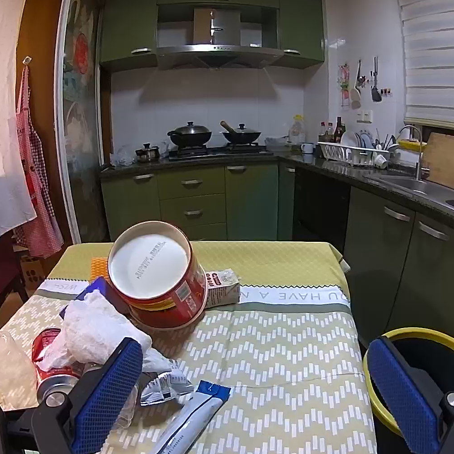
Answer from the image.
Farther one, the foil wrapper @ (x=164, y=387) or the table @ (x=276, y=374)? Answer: The table.
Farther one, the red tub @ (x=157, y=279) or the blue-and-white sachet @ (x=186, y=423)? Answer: The red tub.
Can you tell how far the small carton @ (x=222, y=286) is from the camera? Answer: ~0.431 metres.
